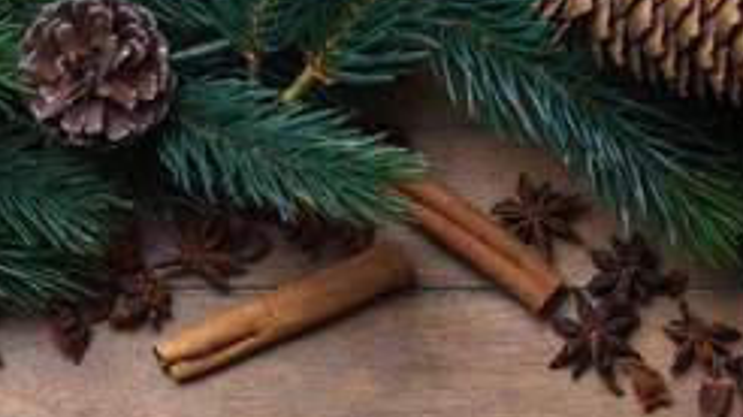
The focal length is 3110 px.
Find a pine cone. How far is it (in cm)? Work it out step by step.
Location: (95, 71)
Edge pixels: (49, 7), (143, 131)
Span in pixels = √((143 - 49)² + (131 - 7)²) = 156 px
Real span ≈ 4.7 cm
Distance = focal length × real span / span in pixels = 3110 × 4.7 / 156 = 93.7 cm
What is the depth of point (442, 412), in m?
0.968
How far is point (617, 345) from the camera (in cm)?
96.3
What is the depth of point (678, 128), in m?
0.942
